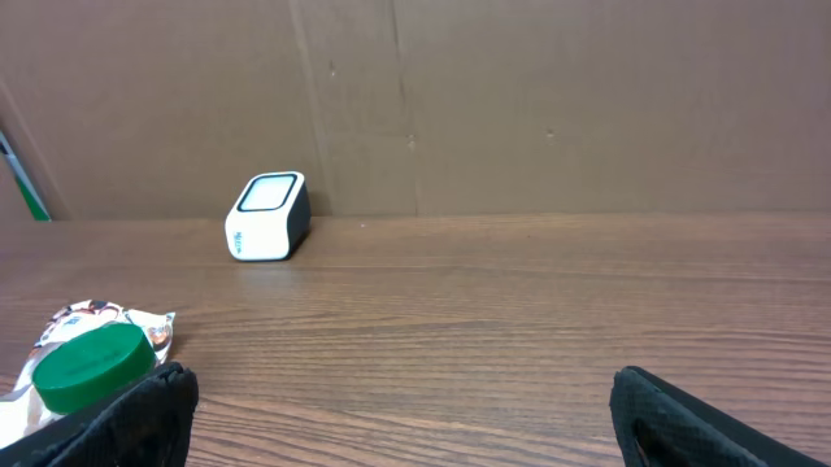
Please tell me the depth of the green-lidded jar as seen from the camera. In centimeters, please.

28.3 cm

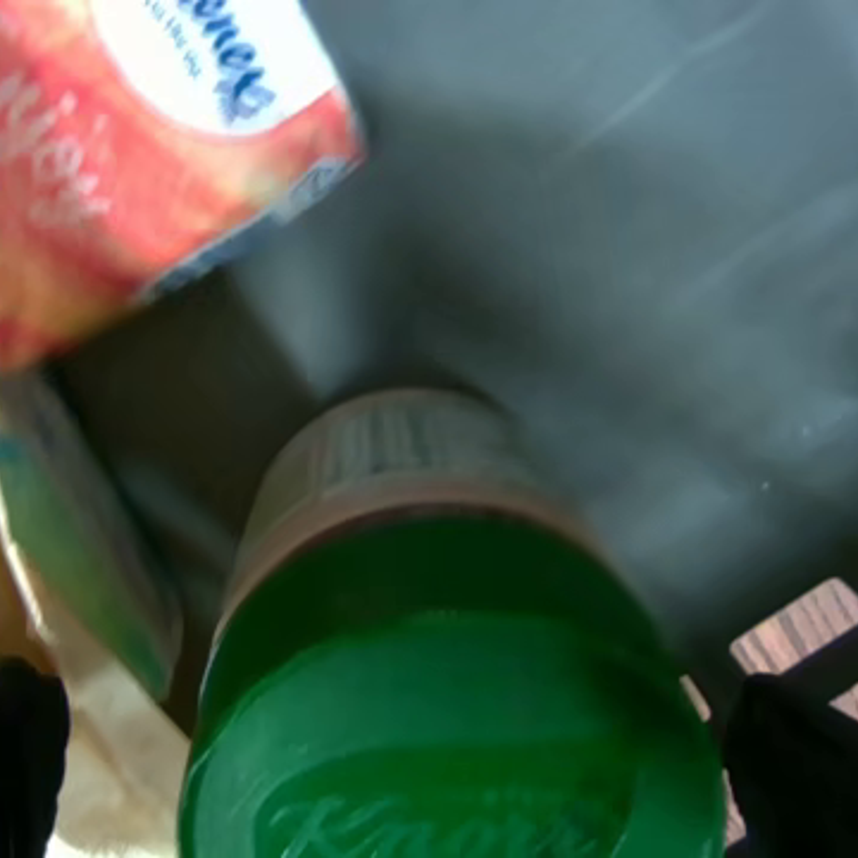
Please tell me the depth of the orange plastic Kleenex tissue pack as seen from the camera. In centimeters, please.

11.5 cm

